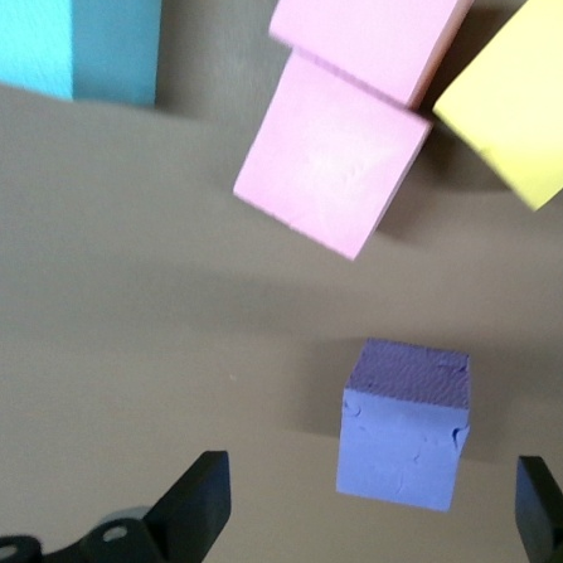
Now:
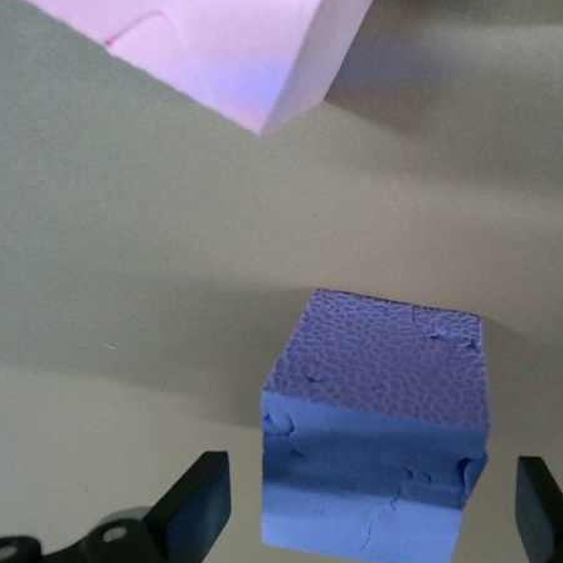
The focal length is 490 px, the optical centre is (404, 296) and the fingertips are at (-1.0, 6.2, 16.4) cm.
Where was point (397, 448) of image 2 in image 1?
[418, 423]
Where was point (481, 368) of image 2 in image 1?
[467, 381]
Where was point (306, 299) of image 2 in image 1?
[361, 344]
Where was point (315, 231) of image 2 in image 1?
[368, 303]
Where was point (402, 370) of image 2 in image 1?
[421, 381]
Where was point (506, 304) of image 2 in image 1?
[484, 347]
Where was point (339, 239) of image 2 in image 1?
[382, 308]
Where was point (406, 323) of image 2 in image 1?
[423, 357]
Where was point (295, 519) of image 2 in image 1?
[357, 473]
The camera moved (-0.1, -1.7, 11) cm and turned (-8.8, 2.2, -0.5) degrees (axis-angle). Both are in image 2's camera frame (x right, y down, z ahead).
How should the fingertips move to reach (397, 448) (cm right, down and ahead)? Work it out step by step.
Match in image 1: (418, 423)
Lens distortion: small
With the camera's turn undone = (418, 423) rotated by (8.8, -2.2, 0.5) degrees = (398, 345)
Parallax in y = 345 - 448 = -103 px
Pixels from centre = 345 - 296 = 49 px
Depth = (focal length * move down - pixels from centre * move ahead) / parallax = (490 * (-1.7) - 49 * 11) / (-103) = (-833 - 539) / (-103) = -1372 / (-103) = 13.3 cm
Right of the camera = (x - centre x) * depth / focal length = (397 - 404) * 13.3 / 490 = -0.2 cm
Down from the camera = (y - centre y) * depth / focal length = (448 - 296) * 13.3 / 490 = 4.1 cm
From the fingertips = (right, down, depth) - fingertips = (-0.2, 4.1, 13.3) - (-1.0, 6.2, 16.4) = (0.8, -2.1, -3.1) cm
Between the fingers? no
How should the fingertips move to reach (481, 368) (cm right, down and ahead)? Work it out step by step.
Match in image 1: (467, 381)
Lens distortion: small
With the camera's turn undone = (467, 381) rotated by (8.8, -2.2, 0.5) degrees = (447, 305)
Parallax in y = 305 - 368 = -63 px
Pixels from centre = 305 - 296 = 9 px
Depth = (focal length * move down - pixels from centre * move ahead) / parallax = (490 * (-1.7) - 9 * 11) / (-63) = (-833 - 99) / (-63) = -932 / (-63) = 14.8 cm
Right of the camera = (x - centre x) * depth / focal length = (481 - 404) * 14.8 / 490 = 2.3 cm
Down from the camera = (y - centre y) * depth / focal length = (368 - 296) * 14.8 / 490 = 2.2 cm
From the fingertips = (right, down, depth) - fingertips = (2.3, 2.2, 14.8) - (-1.0, 6.2, 16.4) = (3.3, -4.0, -1.6) cm
Between the fingers? no
